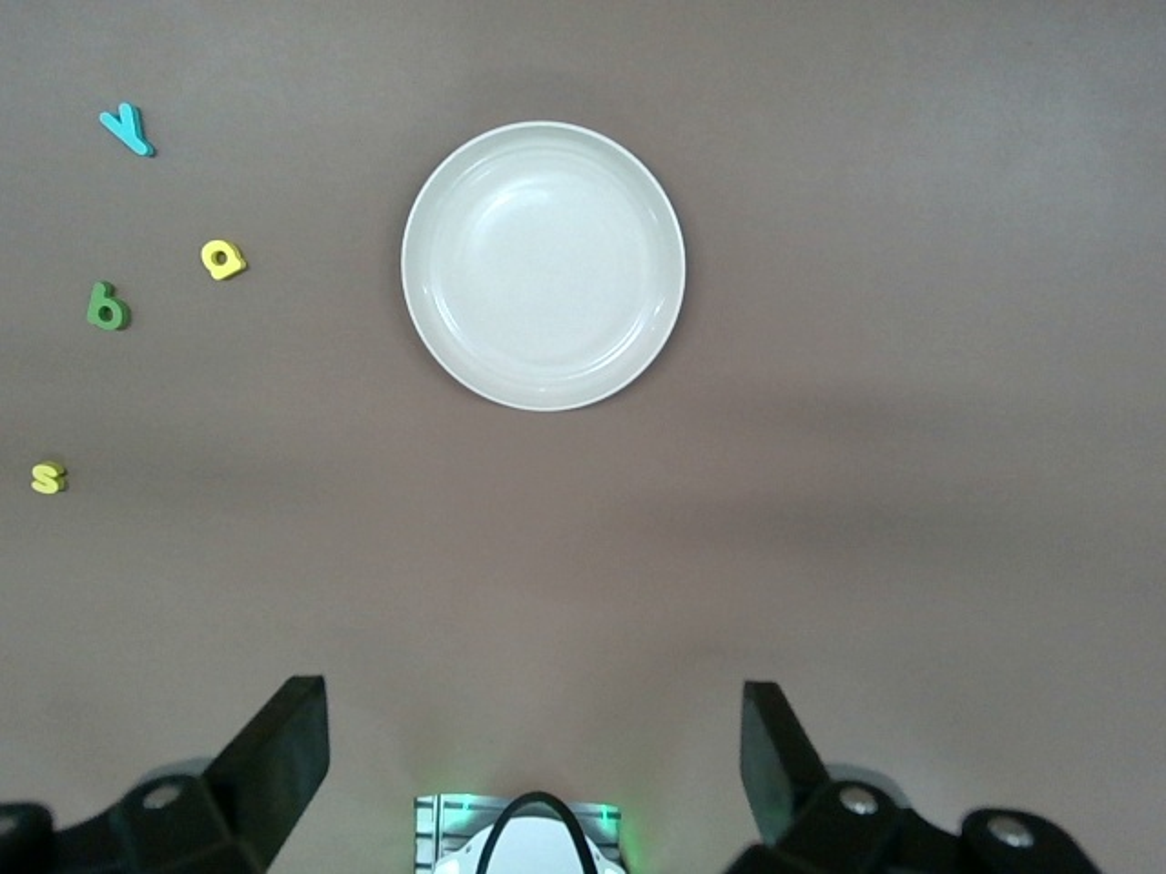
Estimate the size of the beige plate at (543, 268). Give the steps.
Actual size ≈ 20.0 cm
Opposite edges: (543, 121), (543, 410)
Size in the image = 410 - 121 = 289 px
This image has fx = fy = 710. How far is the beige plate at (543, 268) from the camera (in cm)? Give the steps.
Distance = focal length * actual size / size in the image = 710 * 20.0 / 289 = 49.1 cm
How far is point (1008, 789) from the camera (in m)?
0.67
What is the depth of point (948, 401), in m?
0.55
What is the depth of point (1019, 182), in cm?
50.0
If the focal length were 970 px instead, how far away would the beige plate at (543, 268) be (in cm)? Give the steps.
Distance = focal length * actual size / size in the image = 970 * 20.0 / 289 = 67.1 cm
